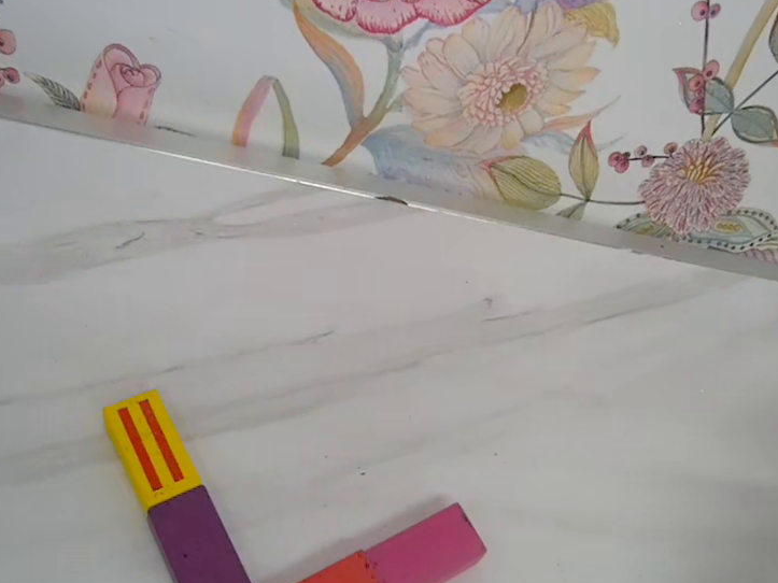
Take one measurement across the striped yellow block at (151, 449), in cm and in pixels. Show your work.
True span ≈ 5.4 cm
Edge pixels: (128, 399), (173, 497)
Apparent span = √((173 − 128)² + (497 − 399)²) = 108 px
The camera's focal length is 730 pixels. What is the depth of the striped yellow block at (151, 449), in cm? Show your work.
Distance from the camera = focal length × true span / apparent span = 730 × 5.4 / 108 = 36.5 cm
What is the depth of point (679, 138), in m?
0.565
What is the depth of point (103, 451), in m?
0.365
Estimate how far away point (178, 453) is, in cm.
35.9
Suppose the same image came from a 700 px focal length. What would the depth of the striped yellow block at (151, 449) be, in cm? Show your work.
Distance from the camera = focal length × true span / apparent span = 700 × 5.4 / 108 = 35.0 cm
